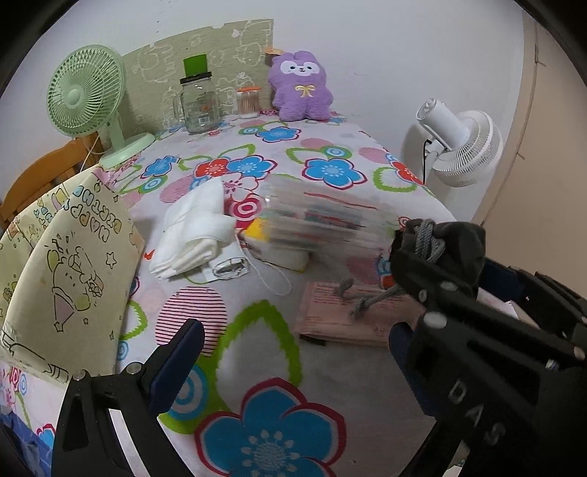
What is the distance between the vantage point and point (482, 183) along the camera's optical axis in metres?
0.82

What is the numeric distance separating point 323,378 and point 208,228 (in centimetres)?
12.2

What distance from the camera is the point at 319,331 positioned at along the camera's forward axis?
13.2 cm

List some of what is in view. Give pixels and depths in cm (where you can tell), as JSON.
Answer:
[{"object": "green fan", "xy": [86, 92]}, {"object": "blurred clear pack", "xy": [323, 220]}, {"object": "swab jar", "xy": [248, 101], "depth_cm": 43.4}, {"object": "purple plush", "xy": [299, 86], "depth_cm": 39.0}, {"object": "glass jar", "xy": [200, 106]}, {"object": "folded white cloth", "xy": [194, 235], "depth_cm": 14.3}]

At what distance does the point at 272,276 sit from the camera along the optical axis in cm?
16.8

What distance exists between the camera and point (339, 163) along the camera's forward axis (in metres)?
0.29

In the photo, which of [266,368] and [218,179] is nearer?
[266,368]

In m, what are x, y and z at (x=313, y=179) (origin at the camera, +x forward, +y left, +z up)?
(0.257, -0.021, 0.092)

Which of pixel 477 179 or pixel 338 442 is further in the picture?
pixel 477 179

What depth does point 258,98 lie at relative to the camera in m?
0.44

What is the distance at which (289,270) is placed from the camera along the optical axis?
0.563 ft

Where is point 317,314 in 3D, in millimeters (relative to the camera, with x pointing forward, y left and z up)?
(140, -14, -37)

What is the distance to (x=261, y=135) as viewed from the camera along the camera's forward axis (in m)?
0.37

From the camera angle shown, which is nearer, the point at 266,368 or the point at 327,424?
the point at 327,424

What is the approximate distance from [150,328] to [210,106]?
0.46 m

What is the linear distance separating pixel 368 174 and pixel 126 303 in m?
0.30

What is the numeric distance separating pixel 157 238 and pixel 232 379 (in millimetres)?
159

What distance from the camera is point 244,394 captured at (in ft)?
0.37
